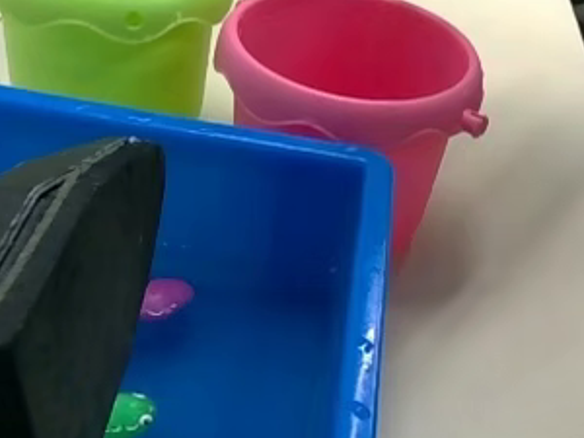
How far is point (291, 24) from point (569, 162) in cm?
20.7

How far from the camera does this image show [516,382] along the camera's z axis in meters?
0.320

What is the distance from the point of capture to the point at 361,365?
212mm

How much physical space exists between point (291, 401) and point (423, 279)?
107 millimetres

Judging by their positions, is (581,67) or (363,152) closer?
(363,152)

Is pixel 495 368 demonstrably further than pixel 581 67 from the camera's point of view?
No

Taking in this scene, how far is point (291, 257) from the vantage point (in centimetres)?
30.1

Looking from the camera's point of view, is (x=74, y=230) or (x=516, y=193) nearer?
(x=74, y=230)

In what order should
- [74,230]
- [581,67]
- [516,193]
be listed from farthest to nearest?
1. [581,67]
2. [516,193]
3. [74,230]

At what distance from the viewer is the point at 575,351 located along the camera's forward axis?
13.24 inches

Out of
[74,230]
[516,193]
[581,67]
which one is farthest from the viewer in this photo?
[581,67]

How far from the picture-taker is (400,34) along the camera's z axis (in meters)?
0.378

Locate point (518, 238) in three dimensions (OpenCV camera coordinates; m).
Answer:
(0.118, 0.010, 0.393)

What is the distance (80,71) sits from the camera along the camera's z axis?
354mm

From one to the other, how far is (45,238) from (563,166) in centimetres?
42.7

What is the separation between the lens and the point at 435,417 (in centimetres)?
30.3

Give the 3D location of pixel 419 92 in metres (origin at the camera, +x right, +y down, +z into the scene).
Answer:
(0.064, -0.065, 0.381)

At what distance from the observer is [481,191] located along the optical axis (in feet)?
1.382

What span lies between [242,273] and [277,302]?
18 mm

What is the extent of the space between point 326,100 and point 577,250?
181 mm

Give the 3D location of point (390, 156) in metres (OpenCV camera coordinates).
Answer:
(0.038, -0.025, 0.297)

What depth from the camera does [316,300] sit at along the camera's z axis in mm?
308

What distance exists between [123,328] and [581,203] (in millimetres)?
383
